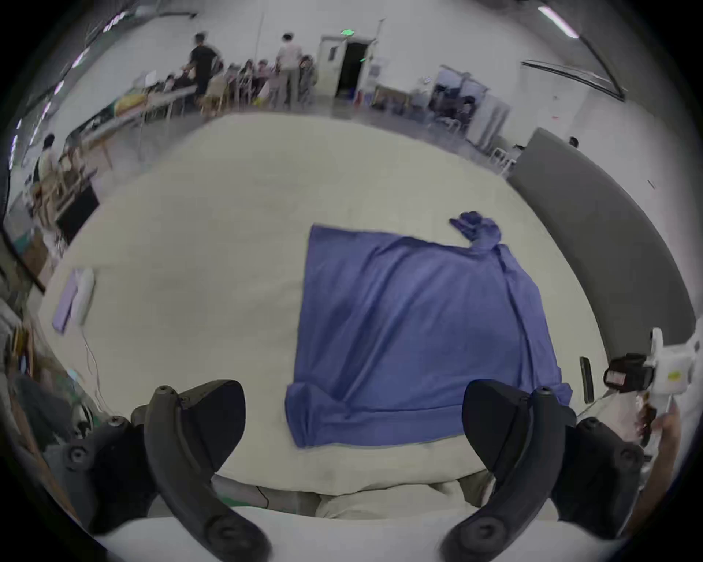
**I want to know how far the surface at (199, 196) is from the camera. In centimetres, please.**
40.8 centimetres

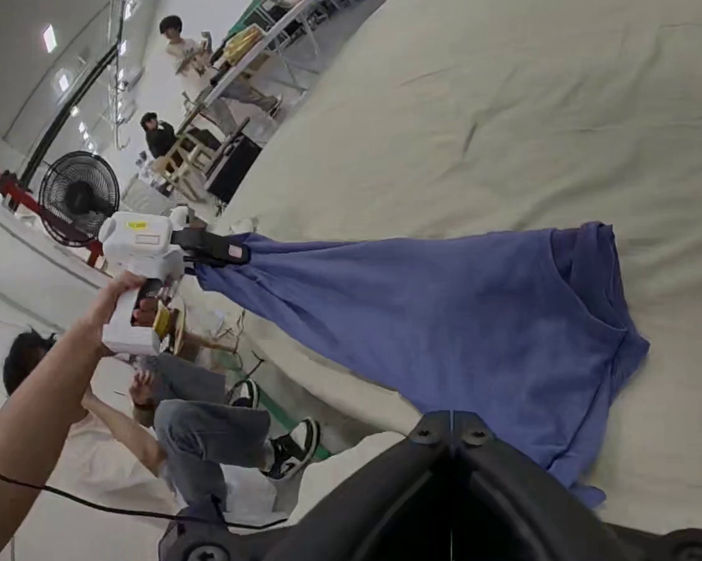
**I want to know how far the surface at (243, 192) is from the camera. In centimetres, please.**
101.1 centimetres

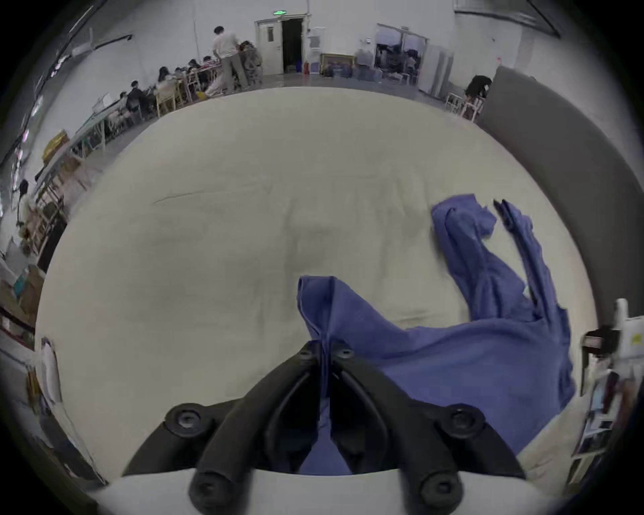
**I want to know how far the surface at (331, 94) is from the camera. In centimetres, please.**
64.5 centimetres

